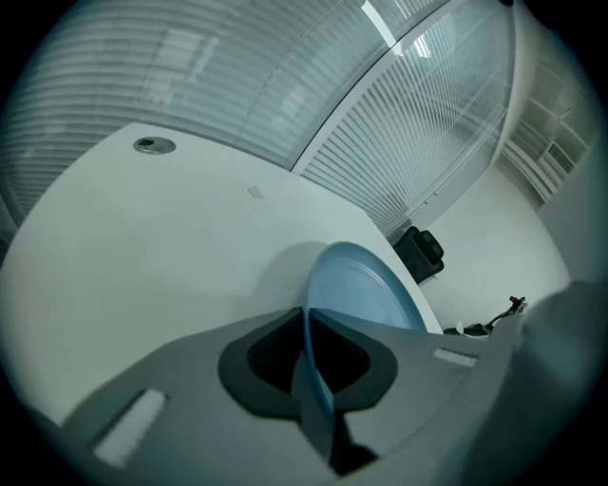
- I'd like the distance from the camera to pixel (417, 192). Reply in plain English.
- 78.1 centimetres from the camera.
- How far is the plate at (367, 289) from where the picture was taken? Reply in plain English.
- It's 19.1 centimetres away.
- Tell me which of pixel (425, 289) and pixel (351, 264) sits nearer to the lens. Reply in plain English.
- Pixel (351, 264) is nearer.
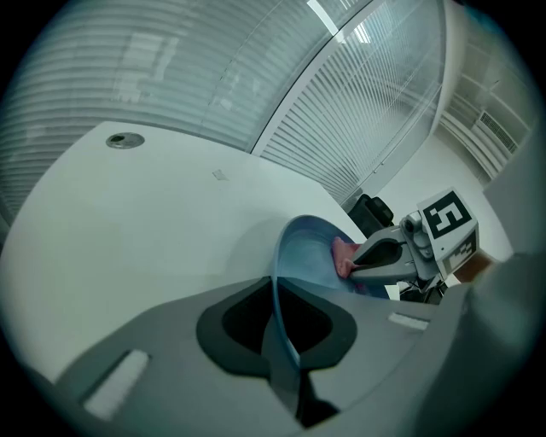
- I'd like the distance from the camera to pixel (196, 112). Reply in plain English.
- 22.7 centimetres from the camera.
- How far is the cloth at (341, 256) from where the picture was taken? Reply in plain English.
- It's 19.2 centimetres away.
- Tell me which of pixel (208, 169) and pixel (322, 206) sits nearer to the lens. Reply in plain English.
- Pixel (208, 169) is nearer.
